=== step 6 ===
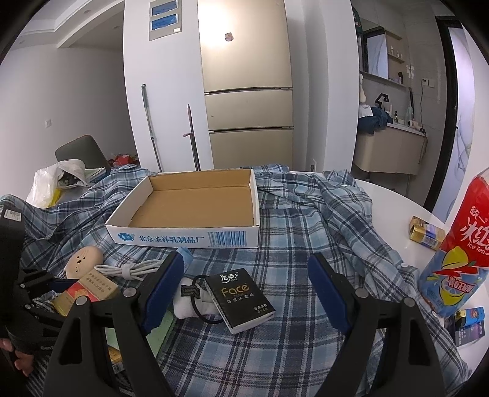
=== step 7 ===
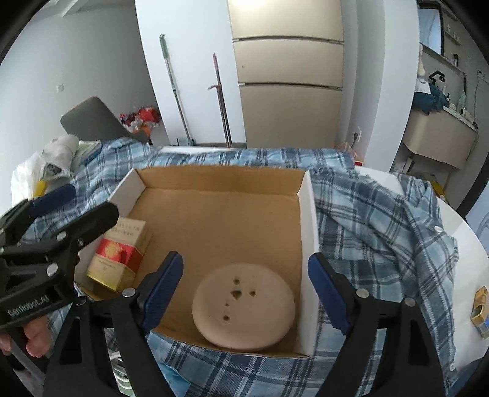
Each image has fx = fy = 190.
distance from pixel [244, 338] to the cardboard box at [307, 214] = 0.126 m.
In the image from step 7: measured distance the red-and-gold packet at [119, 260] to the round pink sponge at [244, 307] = 0.136 m.
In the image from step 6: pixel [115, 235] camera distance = 0.246 m.
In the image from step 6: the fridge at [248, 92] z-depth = 0.953 m.
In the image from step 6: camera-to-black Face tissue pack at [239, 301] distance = 0.160 m.
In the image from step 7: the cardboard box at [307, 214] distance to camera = 0.178 m.
